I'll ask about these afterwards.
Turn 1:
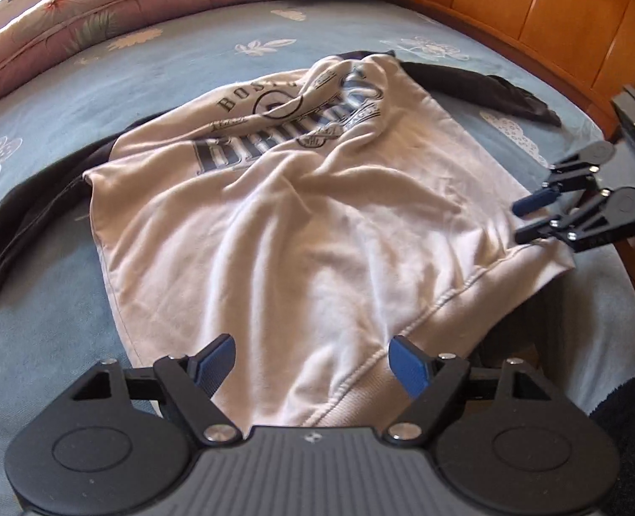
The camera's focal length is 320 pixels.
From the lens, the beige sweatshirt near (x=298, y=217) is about 24.8 cm away.
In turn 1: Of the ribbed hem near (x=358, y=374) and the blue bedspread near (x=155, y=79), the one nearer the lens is the ribbed hem.
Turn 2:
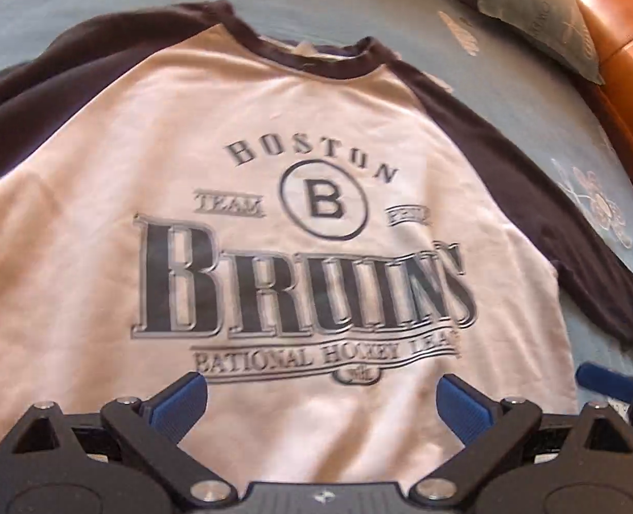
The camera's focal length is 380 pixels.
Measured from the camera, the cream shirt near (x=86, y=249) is 16.5 cm away.
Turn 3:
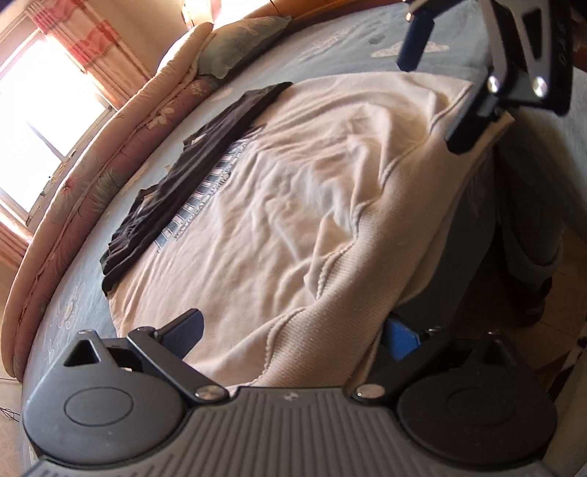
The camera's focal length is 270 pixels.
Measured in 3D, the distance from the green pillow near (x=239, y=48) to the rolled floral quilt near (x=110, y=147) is 61.5 cm.
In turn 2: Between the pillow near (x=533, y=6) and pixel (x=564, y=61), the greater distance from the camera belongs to pixel (x=564, y=61).
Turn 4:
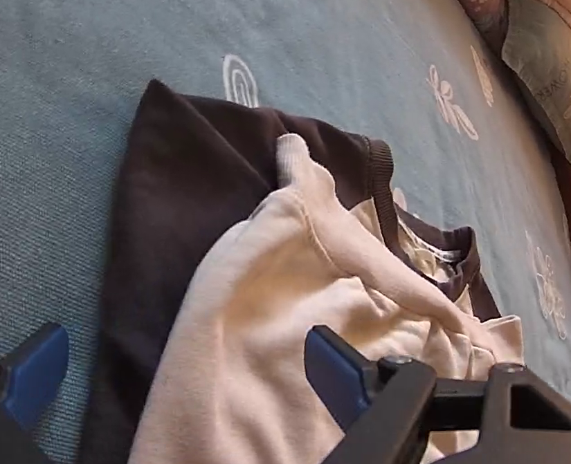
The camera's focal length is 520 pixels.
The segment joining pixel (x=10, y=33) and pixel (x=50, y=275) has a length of 9.2 cm.
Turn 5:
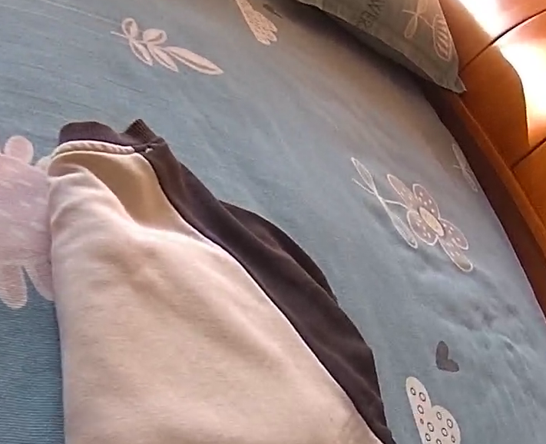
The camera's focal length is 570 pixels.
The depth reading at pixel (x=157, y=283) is 28.7 cm.
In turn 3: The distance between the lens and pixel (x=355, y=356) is 13.4 cm.
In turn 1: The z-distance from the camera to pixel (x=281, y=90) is 33.6 cm.
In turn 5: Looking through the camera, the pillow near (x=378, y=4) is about 100.3 cm away.
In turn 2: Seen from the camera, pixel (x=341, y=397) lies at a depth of 18.4 cm.
